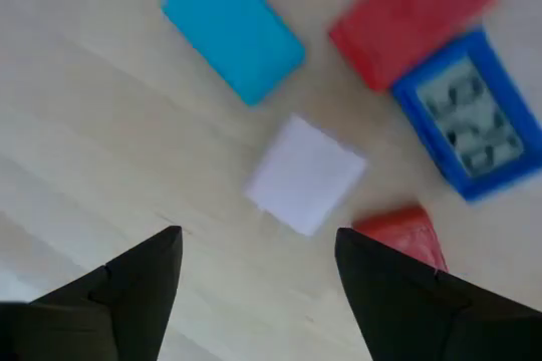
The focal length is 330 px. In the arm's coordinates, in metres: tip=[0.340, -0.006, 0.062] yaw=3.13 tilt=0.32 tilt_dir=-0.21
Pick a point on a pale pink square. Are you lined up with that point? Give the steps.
Pale pink square: pixel (306, 188)
Where the gripper would land: (280, 196)
Gap right in the image ~ 0.012 m
Gap up in the image ~ 0.005 m
Image right, in the arm's axes = (cos(yaw), sin(yaw)) = (cos(3.13), sin(3.13)) = (-1.000, 0.012)
Image up, in the arm's axes = (-sin(yaw), cos(yaw)) = (-0.012, -1.000)
Move = gap right * image right + gap up * image up = 0.012 * (-1.000, 0.012) + 0.005 * (-0.012, -1.000) = (-0.012, -0.005) m
Goal = tip + move = (0.340, -0.006) + (-0.012, -0.005) = (0.328, -0.011) m
Length of the move = sqrt((-0.012)**2 + (-0.005)**2) = 0.013 m
Lined up (within 0.02 m)? 0.013 < 0.02, so yes
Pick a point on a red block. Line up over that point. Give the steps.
Red block: pixel (404, 234)
Where the gripper would land: (280, 196)
Gap right in the image ~ 0.057 m
Gap up in the image ~ -0.017 m
Image right, in the arm's axes = (cos(yaw), sin(yaw)) = (cos(3.13), sin(3.13)) = (-1.000, 0.012)
Image up, in the arm's axes = (-sin(yaw), cos(yaw)) = (-0.012, -1.000)
Move = gap right * image right + gap up * image up = 0.057 * (-1.000, 0.012) + (-0.017) * (-0.012, -1.000) = (-0.057, 0.018) m
Goal = tip + move = (0.340, -0.006) + (-0.057, 0.018) = (0.283, 0.012) m
Length of the move = sqrt((-0.057)**2 + 0.018**2) = 0.060 m
Lined up already (within 0.02 m)? 0.060 >= 0.02, so no
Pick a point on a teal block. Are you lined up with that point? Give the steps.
Teal block: pixel (237, 40)
Where the gripper would land: (280, 196)
Gap right in the image ~ -0.023 m
Gap up in the image ~ 0.071 m
Image right, in the arm's axes = (cos(yaw), sin(yaw)) = (cos(3.13), sin(3.13)) = (-1.000, 0.012)
Image up, in the arm's axes = (-sin(yaw), cos(yaw)) = (-0.012, -1.000)
Move = gap right * image right + gap up * image up = -0.023 * (-1.000, 0.012) + 0.071 * (-0.012, -1.000) = (0.022, -0.071) m
Goal = tip + move = (0.340, -0.006) + (0.022, -0.071) = (0.362, -0.077) m
Length of the move = sqrt(0.022**2 + (-0.071)**2) = 0.074 m
Lined up (within 0.02 m)? 0.074 >= 0.02, so no
